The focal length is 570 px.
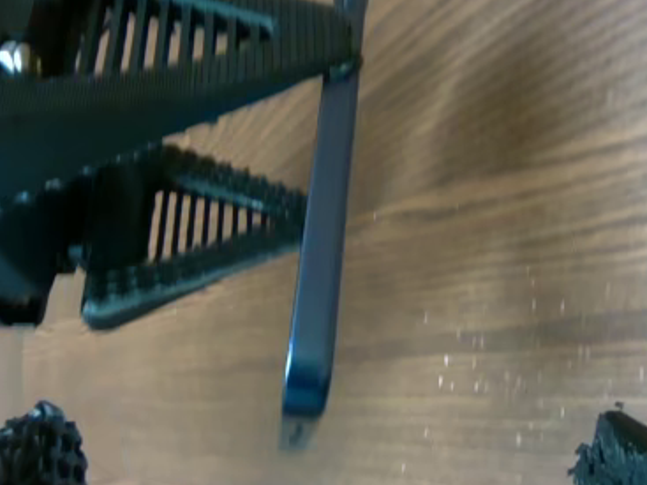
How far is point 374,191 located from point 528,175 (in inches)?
3.67

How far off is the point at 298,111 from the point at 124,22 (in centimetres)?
25.9

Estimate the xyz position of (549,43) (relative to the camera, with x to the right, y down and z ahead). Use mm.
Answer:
(100, -88, 248)

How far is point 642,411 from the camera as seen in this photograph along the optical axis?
0.21 m

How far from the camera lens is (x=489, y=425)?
25.8cm

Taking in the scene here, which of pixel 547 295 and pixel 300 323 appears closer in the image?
pixel 300 323

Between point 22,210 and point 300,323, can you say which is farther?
point 22,210

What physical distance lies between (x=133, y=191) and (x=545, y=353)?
17.7 centimetres

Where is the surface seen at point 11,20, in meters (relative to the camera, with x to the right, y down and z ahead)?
(-0.057, -0.040, 0.104)

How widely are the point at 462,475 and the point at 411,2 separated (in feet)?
0.81

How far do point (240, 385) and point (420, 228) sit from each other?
0.607ft

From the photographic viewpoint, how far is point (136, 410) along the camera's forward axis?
1.699 ft

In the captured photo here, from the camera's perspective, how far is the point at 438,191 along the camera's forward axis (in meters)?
0.29

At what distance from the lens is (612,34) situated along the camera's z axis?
0.23 metres

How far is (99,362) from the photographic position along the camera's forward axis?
591 millimetres

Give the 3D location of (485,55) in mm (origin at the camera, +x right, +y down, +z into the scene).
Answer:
(79, -90, 272)

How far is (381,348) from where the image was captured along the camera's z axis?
1.010 feet

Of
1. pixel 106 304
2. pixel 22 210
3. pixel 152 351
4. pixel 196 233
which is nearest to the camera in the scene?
pixel 22 210

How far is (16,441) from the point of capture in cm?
8.0

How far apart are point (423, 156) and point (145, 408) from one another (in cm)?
35.0

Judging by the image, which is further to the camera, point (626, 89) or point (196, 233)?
point (626, 89)

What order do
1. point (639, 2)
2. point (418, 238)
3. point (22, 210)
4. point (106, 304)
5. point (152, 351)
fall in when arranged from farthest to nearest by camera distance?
1. point (152, 351)
2. point (418, 238)
3. point (639, 2)
4. point (106, 304)
5. point (22, 210)

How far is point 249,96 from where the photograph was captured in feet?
0.38
